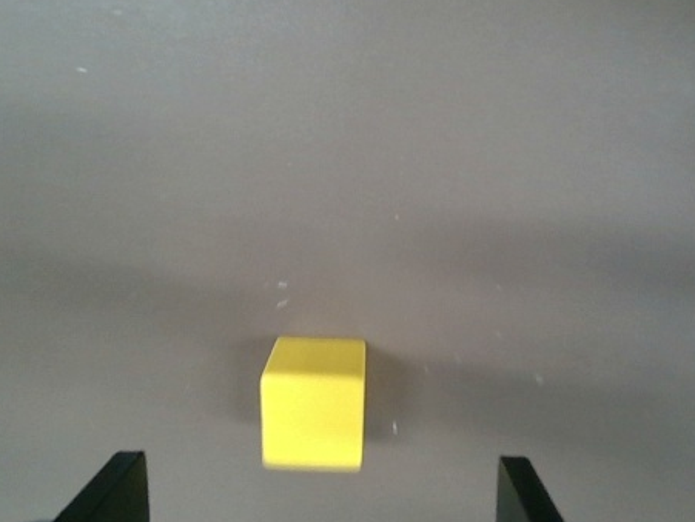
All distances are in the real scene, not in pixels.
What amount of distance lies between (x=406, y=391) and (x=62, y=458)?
212 millimetres

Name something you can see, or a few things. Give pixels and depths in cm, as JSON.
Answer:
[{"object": "yellow block", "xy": [315, 401], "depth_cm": 28.6}]

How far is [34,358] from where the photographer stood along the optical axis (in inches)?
13.74

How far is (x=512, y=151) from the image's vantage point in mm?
297

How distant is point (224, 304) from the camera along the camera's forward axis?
331mm

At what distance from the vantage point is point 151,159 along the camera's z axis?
313mm

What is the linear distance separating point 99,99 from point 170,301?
0.11 meters

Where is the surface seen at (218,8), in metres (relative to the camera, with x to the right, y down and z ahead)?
(-0.063, -0.123, 0.291)

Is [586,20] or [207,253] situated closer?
[586,20]

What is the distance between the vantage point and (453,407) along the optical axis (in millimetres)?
337

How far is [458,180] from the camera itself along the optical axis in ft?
0.99

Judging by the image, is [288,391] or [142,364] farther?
[142,364]

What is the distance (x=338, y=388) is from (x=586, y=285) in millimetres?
143

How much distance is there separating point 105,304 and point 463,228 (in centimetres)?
20.1

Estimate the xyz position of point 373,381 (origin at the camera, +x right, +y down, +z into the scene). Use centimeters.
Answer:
(1.5, 6.8, 33.7)

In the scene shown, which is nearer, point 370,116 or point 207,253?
point 370,116

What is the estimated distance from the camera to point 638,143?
0.956 ft

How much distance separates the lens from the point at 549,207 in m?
0.30
